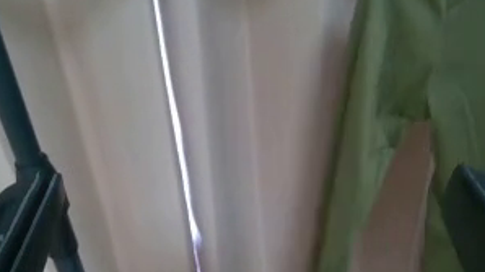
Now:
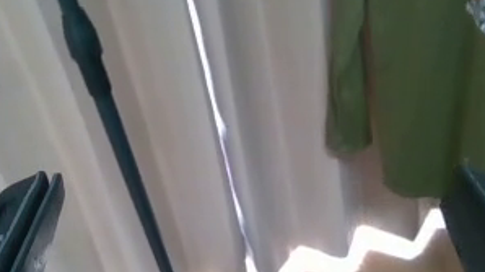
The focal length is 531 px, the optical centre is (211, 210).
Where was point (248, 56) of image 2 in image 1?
[235, 159]
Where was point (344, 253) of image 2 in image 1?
out of view
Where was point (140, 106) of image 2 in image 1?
[103, 210]
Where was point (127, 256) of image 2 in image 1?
out of view
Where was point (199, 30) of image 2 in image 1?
[181, 131]
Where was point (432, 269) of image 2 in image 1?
out of view
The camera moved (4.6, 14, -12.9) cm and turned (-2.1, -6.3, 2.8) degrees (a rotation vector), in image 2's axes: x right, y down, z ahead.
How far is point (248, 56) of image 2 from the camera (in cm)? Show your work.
In image 1: (235, 159)
Lens distortion: small
Without the rotation = (235, 159) rotated by (2.1, 6.3, -2.8) degrees = (291, 136)
Disparity in y = 136 − 56 = 80 px
Pixels from centre = 136 − 210 = -74 px
Depth = (focal length × move down − pixels from centre × move ahead) / disparity = (531 × 14 − (-74) × (-12.9)) / 80 = (7434 − 954.6) / 80 = 6479.4 / 80 = 81.0 cm
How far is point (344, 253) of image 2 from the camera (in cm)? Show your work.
In image 1: out of view, so can't triangulate
Depth ≈ 110.0 cm
